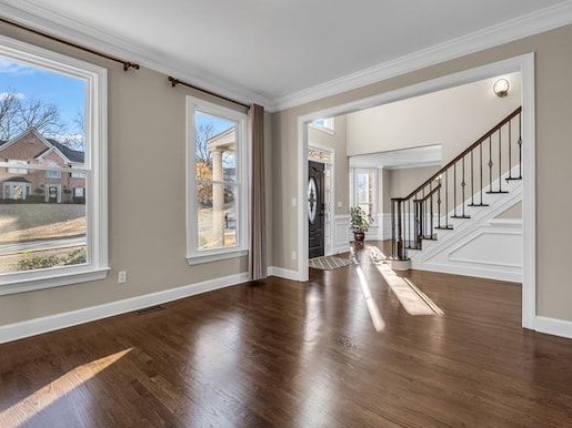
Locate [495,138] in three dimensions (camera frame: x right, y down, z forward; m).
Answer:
(3.68, -1.35, 5.63)

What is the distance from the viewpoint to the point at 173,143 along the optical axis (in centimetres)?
362

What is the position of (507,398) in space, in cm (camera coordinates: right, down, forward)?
(125, 105, 184)

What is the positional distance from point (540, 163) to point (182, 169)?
3585 mm

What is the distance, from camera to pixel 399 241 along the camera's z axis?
218 inches

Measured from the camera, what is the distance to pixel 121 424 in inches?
61.4

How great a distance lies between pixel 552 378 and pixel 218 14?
3637mm

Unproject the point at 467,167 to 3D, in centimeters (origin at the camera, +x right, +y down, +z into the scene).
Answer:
(339, -87, 600)

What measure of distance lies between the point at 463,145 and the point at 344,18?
172 inches

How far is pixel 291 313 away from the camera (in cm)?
325

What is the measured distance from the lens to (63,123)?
2824 millimetres

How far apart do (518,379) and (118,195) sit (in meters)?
3.60

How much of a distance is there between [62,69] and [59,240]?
159 centimetres

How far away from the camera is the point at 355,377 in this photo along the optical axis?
2031 mm

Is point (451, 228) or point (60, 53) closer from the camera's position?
point (60, 53)

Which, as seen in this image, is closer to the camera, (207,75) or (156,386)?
(156,386)

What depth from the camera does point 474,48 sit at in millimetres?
3110

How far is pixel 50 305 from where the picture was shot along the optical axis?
270cm

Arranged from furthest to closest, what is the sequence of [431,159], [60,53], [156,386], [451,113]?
[431,159]
[451,113]
[60,53]
[156,386]

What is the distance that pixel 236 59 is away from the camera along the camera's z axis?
349 centimetres

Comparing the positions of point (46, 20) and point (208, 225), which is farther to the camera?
point (208, 225)

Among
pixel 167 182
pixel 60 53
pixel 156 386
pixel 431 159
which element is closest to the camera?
pixel 156 386

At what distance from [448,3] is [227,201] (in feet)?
10.6
